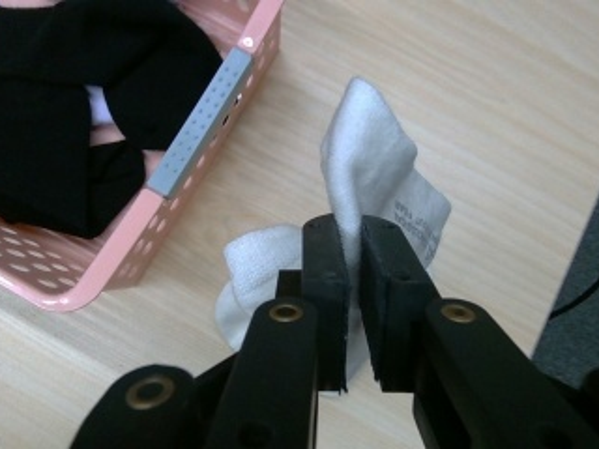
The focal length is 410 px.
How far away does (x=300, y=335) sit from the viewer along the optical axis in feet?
0.217

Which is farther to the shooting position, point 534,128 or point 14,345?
point 534,128

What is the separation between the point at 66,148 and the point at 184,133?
0.354 feet

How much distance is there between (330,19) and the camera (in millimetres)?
287

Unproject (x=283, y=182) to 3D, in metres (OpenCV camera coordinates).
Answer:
(-0.010, -0.028, 0.268)

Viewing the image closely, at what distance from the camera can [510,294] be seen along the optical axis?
260 millimetres

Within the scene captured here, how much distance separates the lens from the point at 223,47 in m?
0.278

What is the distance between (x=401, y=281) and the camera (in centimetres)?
7.6

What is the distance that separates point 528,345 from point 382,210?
0.182 metres

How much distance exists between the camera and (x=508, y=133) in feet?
0.911

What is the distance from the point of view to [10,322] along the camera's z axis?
25.0 cm

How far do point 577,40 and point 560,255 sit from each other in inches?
6.34

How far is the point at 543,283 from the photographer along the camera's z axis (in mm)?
262

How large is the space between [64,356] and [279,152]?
0.182 meters

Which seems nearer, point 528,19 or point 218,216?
point 218,216

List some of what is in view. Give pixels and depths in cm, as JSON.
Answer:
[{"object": "white sock", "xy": [375, 169], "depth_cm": 13.2}]

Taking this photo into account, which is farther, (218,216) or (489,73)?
(489,73)

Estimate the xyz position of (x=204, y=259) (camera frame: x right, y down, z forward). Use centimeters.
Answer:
(-5.9, 2.2, 25.8)
